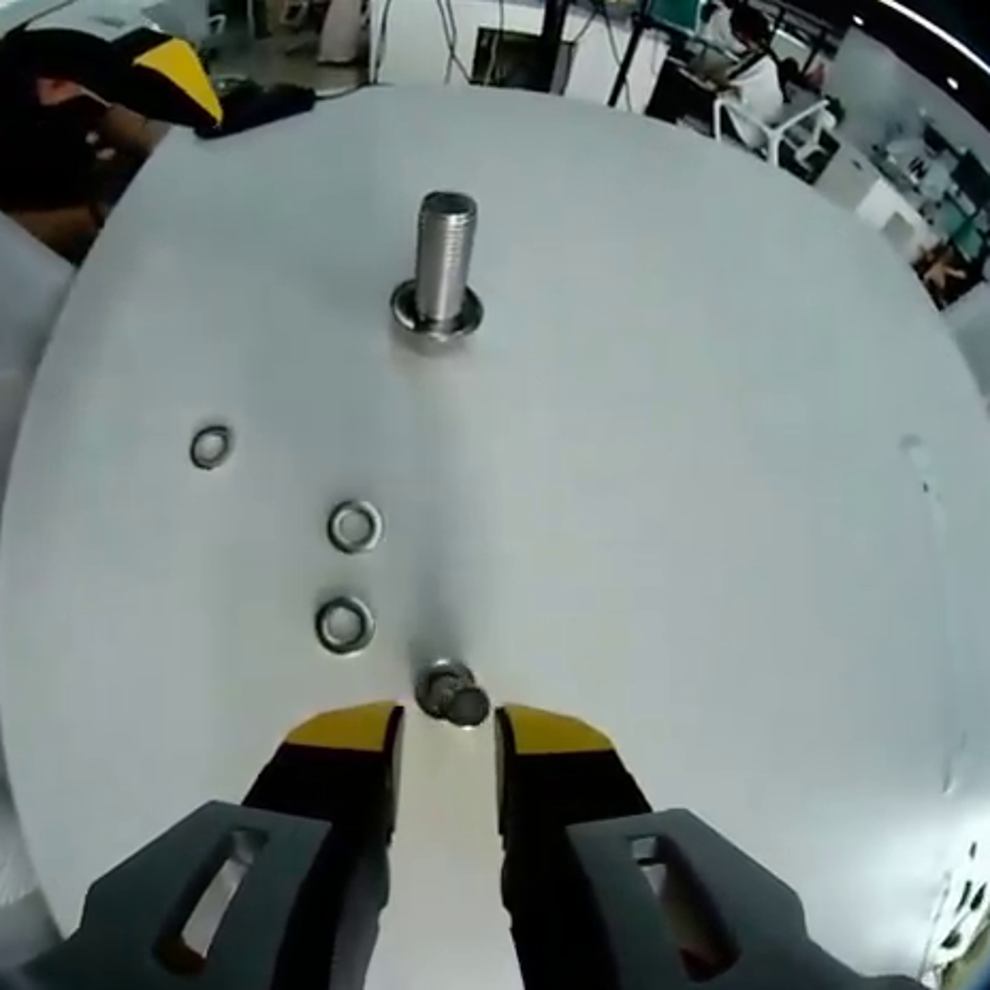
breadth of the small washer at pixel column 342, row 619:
1.9 cm.
